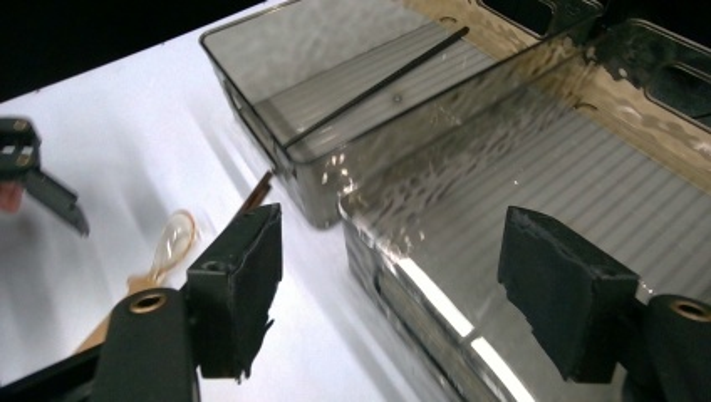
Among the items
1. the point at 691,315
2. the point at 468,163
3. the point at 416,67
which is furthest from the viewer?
the point at 416,67

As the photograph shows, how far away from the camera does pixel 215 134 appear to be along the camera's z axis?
0.316 metres

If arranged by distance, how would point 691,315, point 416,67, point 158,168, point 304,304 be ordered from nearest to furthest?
point 691,315 → point 304,304 → point 158,168 → point 416,67

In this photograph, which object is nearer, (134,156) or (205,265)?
(205,265)

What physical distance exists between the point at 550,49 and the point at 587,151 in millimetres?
86

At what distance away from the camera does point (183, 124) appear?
0.325 m

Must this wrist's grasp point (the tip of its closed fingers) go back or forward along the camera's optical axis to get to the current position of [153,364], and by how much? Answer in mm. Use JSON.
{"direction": "back", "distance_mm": 61}

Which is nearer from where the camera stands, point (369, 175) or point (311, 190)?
point (311, 190)

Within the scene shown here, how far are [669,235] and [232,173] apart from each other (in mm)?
316

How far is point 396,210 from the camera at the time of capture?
9.37 inches

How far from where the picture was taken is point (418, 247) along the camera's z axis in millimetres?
247

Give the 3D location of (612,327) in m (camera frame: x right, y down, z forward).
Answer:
(0.048, 0.024, 0.067)

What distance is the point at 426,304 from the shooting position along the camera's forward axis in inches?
5.93

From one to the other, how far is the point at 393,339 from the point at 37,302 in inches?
9.25

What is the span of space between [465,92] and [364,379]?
185 mm

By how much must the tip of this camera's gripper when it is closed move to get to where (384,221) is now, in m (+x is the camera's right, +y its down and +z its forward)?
(0.010, 0.007, 0.125)

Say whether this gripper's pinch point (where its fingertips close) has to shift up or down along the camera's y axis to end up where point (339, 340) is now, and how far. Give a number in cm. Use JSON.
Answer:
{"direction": "down", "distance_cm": 7.7}

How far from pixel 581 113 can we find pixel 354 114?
193 millimetres

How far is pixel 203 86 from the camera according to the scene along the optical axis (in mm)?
353

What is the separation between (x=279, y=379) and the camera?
20.7cm

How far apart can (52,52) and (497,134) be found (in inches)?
20.43

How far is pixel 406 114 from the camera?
0.215m

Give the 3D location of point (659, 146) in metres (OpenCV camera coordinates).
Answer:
(0.233, -0.042, 0.276)

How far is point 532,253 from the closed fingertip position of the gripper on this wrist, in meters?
0.043

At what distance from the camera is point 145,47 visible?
0.457m

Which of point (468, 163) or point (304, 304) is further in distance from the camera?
point (468, 163)

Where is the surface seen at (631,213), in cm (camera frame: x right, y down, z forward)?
(19.3, 0.9, 25.3)
